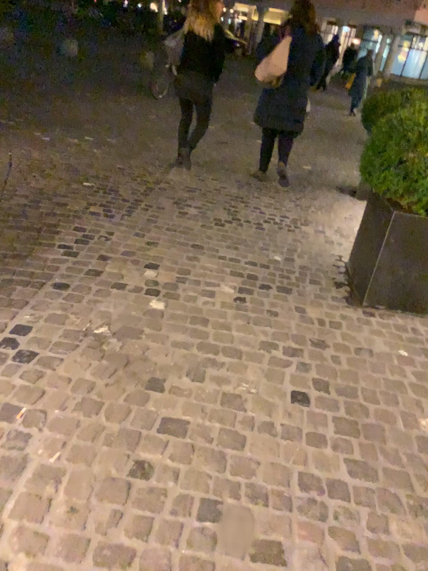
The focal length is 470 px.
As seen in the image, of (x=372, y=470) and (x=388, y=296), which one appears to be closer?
(x=372, y=470)

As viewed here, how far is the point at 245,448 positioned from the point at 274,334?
0.80 m

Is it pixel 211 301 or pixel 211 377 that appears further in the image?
pixel 211 301

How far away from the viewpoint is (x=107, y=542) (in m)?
1.27

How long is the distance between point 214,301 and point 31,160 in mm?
2847

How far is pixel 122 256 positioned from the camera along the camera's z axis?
292cm

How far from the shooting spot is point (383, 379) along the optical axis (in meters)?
2.15

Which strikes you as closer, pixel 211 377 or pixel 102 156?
pixel 211 377

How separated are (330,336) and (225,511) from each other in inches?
48.0

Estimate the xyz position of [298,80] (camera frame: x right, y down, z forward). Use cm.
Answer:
(82, -191, 449)

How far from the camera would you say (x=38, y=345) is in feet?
6.59

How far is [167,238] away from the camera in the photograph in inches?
130

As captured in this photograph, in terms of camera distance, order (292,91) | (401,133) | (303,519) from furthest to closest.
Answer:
(292,91), (401,133), (303,519)

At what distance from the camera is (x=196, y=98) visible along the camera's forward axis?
472 cm

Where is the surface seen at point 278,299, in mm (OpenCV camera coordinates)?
(378, 113, 2709)

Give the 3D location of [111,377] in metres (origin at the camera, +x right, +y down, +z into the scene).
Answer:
(-0.41, 0.39, 1.89)

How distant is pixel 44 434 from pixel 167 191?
9.80 feet

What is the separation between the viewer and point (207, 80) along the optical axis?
4691 mm

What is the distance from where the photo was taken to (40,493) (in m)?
1.38

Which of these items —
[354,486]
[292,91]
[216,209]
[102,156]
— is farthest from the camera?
[102,156]

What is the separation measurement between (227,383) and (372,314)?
1.15m

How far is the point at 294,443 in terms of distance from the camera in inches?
66.9

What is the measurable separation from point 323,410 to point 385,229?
118 cm
